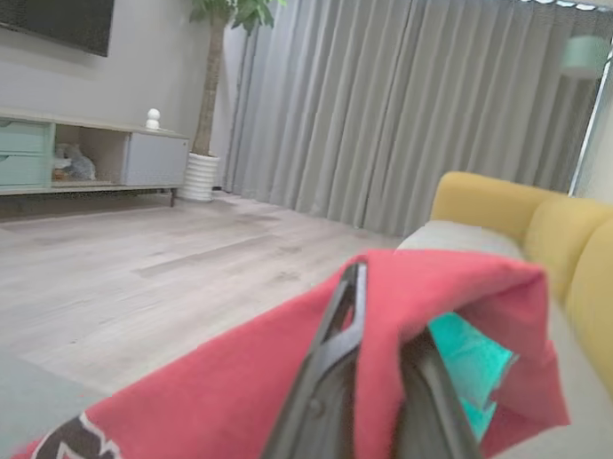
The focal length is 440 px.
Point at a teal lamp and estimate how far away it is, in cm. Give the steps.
Position in the image: (586, 48)
Edge pixels: (564, 52), (606, 62)
Apparent size = sqrt((606 - 564)^2 + (62 - 52)^2) = 43 px
Real size: about 25.9 cm
Distance = focal length * real size / apparent size = 440 * 25.9 / 43 = 265.0 cm
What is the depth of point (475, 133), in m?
3.491
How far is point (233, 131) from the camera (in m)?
3.981
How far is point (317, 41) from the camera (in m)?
3.714
